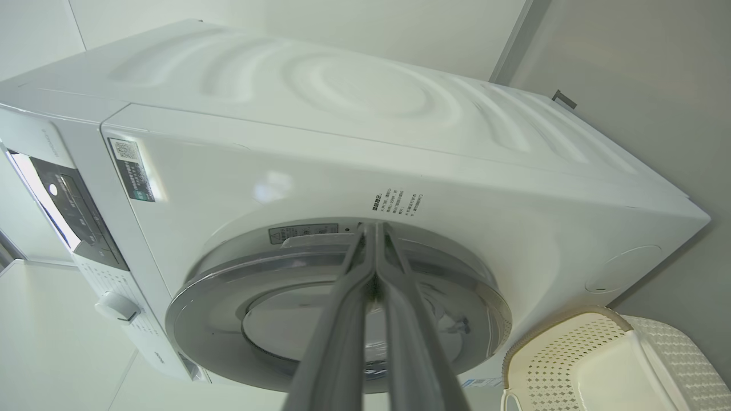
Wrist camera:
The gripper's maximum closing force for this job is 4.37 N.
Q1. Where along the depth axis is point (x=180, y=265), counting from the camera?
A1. Maybe 0.328 m.

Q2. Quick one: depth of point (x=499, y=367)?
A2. 0.547 m from the camera.

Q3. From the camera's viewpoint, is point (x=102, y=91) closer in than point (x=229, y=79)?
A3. yep

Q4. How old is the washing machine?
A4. Can't tell from the photo.

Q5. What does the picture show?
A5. A sideways view of a white front-loading washing machine with a round door, grey gripper fingers in front of it, and a woven-look basket on the floor nearby.

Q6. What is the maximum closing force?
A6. 4.37 N

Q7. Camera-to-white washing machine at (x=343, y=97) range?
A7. About 0.337 m from the camera.

